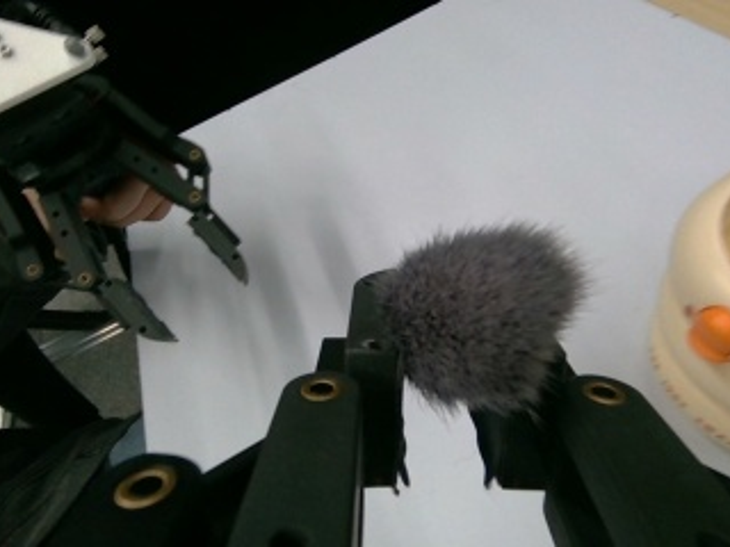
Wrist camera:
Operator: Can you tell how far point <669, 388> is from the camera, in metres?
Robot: Close to 0.217 m.
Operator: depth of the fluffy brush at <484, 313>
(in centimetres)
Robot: 7.3 cm from the camera.
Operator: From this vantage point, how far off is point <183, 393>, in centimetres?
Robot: 33.5 cm.
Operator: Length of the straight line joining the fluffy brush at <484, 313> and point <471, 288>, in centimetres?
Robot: I'd say 0.5 cm.
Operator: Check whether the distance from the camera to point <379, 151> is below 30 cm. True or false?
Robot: false
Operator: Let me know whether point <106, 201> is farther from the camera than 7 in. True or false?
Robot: true
